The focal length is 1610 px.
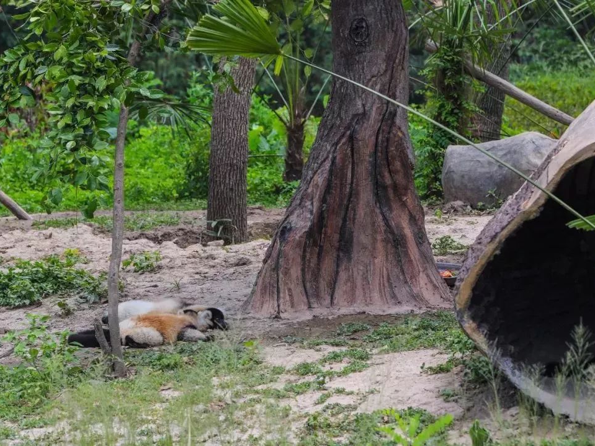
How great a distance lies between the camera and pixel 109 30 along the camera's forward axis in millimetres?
9363

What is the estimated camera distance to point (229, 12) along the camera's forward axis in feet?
25.1

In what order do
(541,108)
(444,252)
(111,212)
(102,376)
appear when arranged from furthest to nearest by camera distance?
(111,212) → (541,108) → (444,252) → (102,376)

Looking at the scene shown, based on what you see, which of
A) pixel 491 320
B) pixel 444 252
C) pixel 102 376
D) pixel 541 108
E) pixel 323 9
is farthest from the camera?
pixel 541 108

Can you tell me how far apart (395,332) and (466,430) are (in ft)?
11.1

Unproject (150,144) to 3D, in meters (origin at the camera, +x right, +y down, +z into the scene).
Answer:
(-2.94, -1.56, 32.14)

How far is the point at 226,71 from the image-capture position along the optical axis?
31.5 feet

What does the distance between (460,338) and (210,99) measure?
2383 cm

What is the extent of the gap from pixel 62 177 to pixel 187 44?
1.15m

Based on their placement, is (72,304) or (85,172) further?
(72,304)

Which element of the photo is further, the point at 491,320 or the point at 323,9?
the point at 323,9

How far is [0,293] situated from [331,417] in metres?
7.00

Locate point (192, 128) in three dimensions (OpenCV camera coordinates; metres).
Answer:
(-1.89, -1.71, 28.99)

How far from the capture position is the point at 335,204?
39.1 ft

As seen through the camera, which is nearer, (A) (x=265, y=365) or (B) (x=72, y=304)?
(A) (x=265, y=365)

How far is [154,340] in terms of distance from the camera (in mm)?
10863

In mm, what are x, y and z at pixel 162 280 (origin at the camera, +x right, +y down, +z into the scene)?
(-1231, 528, 14700)

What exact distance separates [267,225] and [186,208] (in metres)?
3.80

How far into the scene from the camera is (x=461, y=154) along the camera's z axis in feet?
72.9

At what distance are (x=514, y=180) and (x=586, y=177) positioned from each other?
524 inches

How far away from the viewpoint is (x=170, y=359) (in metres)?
9.67

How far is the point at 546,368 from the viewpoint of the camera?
7.64 meters

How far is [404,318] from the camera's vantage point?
36.5 ft
